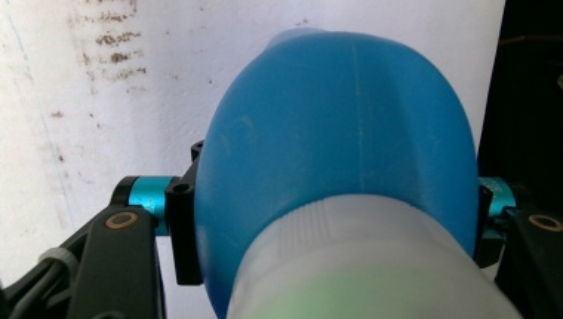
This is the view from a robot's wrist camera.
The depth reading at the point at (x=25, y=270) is 260 mm.
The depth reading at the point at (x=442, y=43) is 197 mm.
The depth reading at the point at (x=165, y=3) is 191 mm.
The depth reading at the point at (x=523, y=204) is 98 mm.
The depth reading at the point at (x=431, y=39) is 196 mm.
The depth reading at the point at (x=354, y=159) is 78 mm.
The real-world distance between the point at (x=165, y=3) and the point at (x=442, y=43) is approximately 172 mm.
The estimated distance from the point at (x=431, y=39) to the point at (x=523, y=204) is 133 mm.
